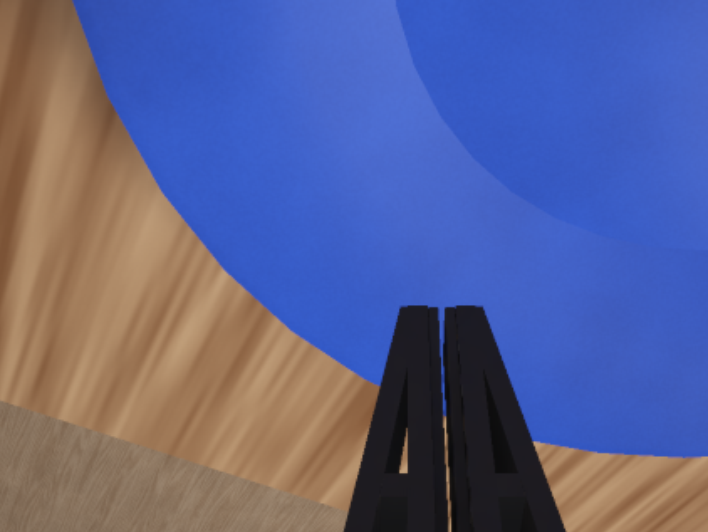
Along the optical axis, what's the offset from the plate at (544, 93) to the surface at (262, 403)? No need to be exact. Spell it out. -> three inches
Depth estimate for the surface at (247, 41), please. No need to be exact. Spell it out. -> five inches
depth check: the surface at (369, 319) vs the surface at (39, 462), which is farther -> the surface at (39, 462)
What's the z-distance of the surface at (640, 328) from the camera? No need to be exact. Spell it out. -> seven inches
